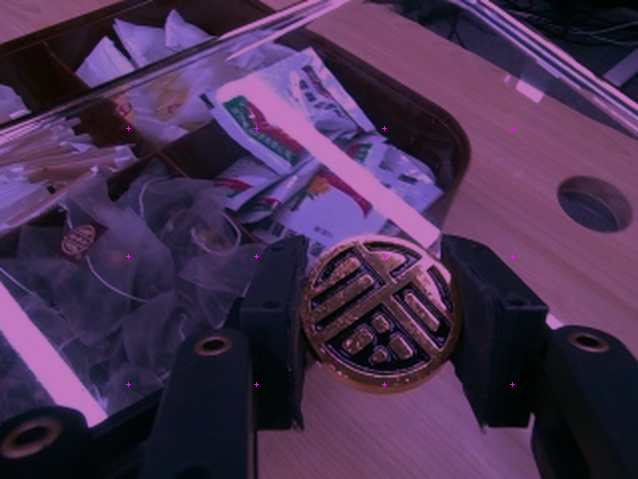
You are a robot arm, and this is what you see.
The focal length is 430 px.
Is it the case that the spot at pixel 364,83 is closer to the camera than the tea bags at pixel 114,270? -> no
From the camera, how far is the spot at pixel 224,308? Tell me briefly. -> It's roughly 18.1 cm from the lens.
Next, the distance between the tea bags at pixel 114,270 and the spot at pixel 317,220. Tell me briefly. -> approx 9.4 cm
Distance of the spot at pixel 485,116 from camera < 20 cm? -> no
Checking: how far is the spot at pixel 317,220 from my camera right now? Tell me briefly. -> The spot at pixel 317,220 sits about 21.8 cm away.
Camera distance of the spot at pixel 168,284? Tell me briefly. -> 18.3 cm, roughly.
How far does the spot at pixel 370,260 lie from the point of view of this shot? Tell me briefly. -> It's roughly 9.0 cm from the lens.
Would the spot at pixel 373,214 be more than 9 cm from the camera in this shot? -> yes
